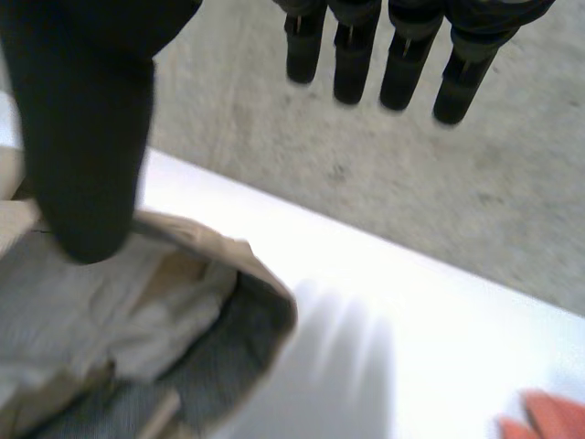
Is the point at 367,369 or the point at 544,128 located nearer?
the point at 367,369

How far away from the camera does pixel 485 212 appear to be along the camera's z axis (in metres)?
0.497

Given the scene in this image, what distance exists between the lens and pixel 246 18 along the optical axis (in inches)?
21.43

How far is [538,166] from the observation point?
1.522ft

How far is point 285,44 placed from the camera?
1.761 ft

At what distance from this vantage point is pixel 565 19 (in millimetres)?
424

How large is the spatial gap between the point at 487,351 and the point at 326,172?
1.081ft

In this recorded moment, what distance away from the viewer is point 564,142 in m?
0.450

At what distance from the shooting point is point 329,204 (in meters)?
0.571

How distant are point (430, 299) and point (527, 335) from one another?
0.107 metres

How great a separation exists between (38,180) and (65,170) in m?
0.014

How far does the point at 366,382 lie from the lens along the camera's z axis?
9.42 inches

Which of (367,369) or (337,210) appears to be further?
(337,210)

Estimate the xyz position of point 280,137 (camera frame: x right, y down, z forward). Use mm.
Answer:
(-14, -125, 573)

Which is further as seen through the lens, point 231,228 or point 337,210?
point 337,210

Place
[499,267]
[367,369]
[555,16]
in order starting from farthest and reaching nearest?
[499,267] → [555,16] → [367,369]

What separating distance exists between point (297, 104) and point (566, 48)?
1.129ft

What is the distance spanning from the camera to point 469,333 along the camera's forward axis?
1.108 ft

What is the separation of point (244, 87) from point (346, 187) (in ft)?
0.749

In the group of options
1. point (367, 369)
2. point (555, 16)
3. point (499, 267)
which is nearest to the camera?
point (367, 369)

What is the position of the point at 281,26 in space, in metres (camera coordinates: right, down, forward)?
(-0.011, -0.282, 0.530)

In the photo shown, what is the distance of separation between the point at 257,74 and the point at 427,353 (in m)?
0.459

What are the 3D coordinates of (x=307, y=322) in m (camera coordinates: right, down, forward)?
(0.014, 0.082, 0.281)
